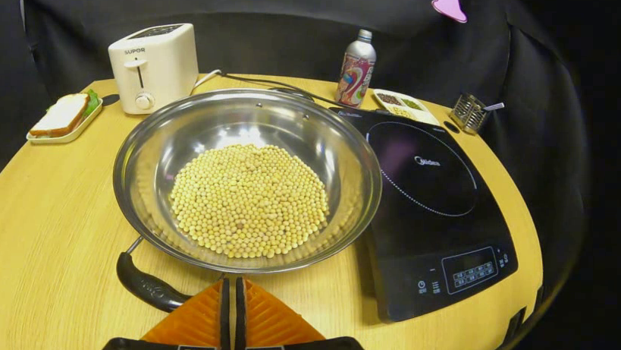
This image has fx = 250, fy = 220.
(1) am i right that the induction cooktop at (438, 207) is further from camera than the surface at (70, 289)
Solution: Yep.
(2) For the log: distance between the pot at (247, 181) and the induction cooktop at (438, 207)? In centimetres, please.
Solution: Around 22.8 cm.
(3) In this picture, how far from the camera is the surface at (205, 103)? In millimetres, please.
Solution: Around 272 mm.
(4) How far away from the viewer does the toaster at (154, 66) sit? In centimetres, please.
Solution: Around 27.1 cm.
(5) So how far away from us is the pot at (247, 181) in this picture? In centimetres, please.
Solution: Around 26.8 cm.
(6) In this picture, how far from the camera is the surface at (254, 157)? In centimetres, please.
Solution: Around 29.7 cm.
